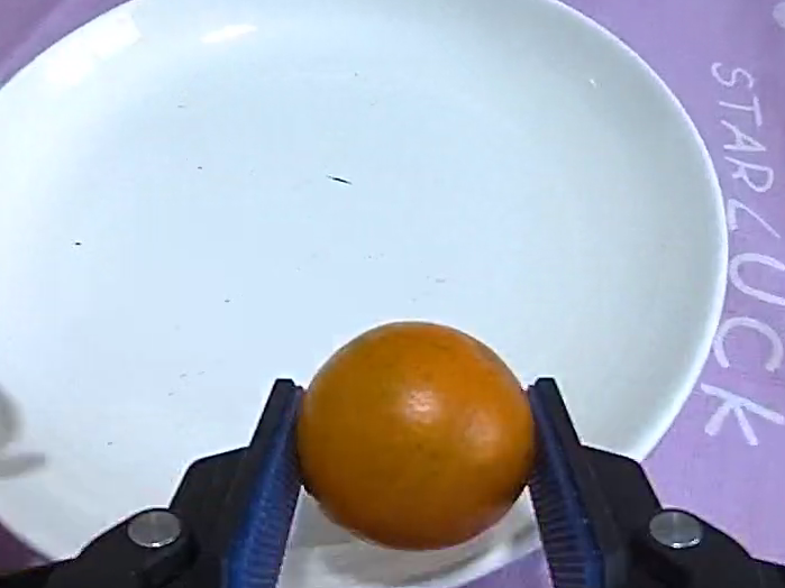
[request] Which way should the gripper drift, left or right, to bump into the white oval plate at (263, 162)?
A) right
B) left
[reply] B
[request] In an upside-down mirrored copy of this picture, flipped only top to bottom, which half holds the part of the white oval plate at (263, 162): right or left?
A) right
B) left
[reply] B
